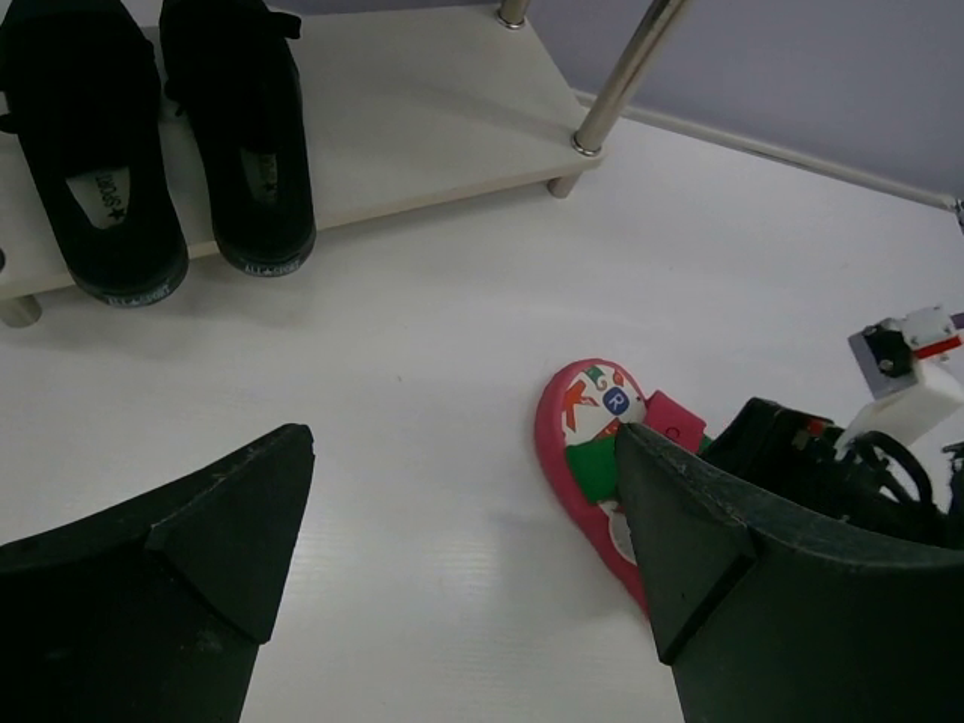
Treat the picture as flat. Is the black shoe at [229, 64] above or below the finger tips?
above
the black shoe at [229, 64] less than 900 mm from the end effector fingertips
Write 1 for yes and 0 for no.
1
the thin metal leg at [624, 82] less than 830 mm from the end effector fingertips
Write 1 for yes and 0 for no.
1
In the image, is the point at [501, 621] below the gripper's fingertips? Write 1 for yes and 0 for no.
1
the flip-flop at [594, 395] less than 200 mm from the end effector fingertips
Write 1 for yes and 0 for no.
0
